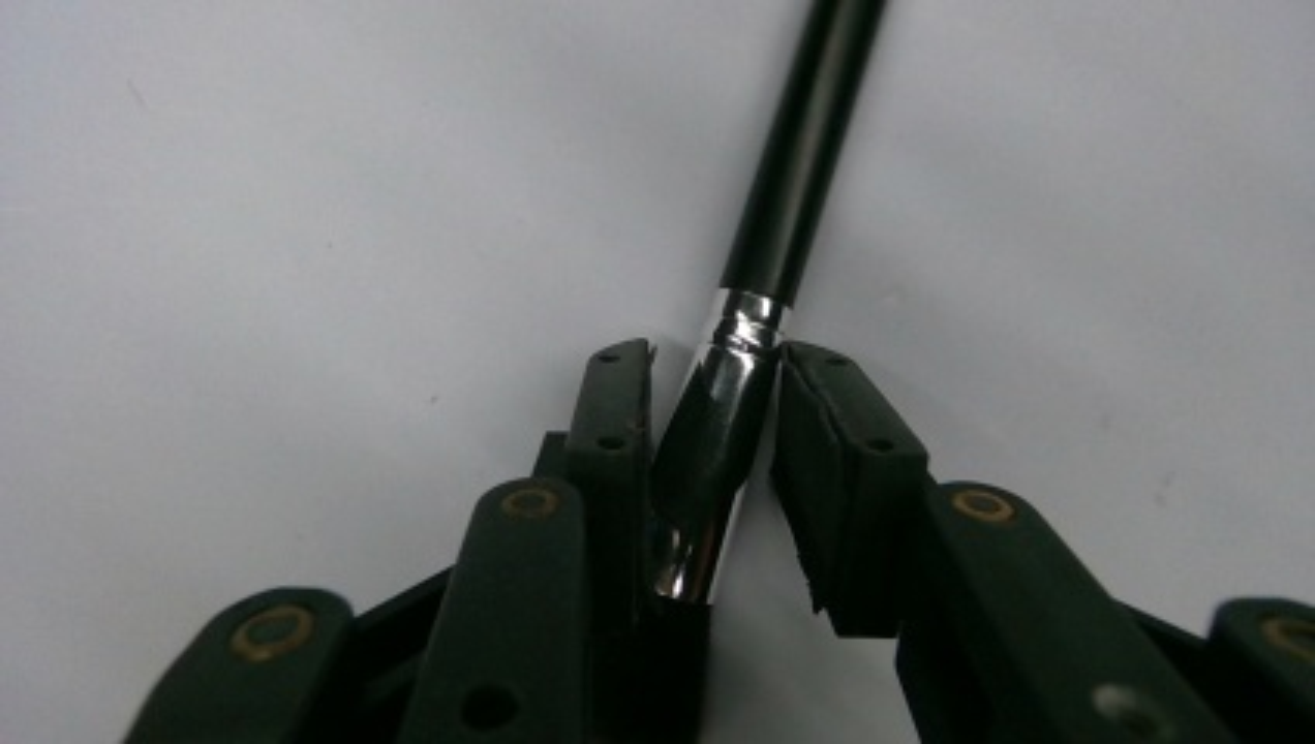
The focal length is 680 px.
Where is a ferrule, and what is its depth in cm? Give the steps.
Pixel: (730, 407)
Opposite edges: (664, 592), (753, 295)
Apparent size = √((753 - 664)² + (592 - 295)²) = 310 px
Actual size ≈ 4.1 cm
Depth = focal length · actual size / apparent size = 680 · 4.1 / 310 = 9.0 cm
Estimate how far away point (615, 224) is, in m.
0.111
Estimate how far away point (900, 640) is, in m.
0.073
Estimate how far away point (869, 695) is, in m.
0.111
